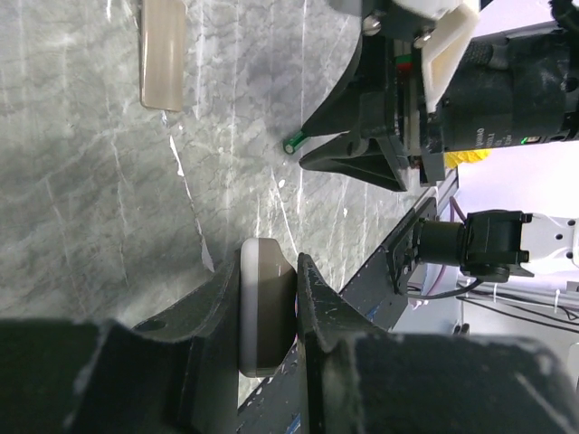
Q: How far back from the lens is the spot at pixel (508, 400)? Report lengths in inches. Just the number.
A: 1.3
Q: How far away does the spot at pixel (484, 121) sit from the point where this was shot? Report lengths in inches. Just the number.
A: 6.7
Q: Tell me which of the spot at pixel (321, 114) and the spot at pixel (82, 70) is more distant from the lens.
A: spot at pixel (321, 114)
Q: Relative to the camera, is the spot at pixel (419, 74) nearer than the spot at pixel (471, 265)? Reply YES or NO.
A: YES
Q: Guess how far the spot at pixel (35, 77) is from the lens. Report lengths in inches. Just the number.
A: 5.6
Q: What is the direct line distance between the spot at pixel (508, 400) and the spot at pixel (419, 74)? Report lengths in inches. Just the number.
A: 6.1
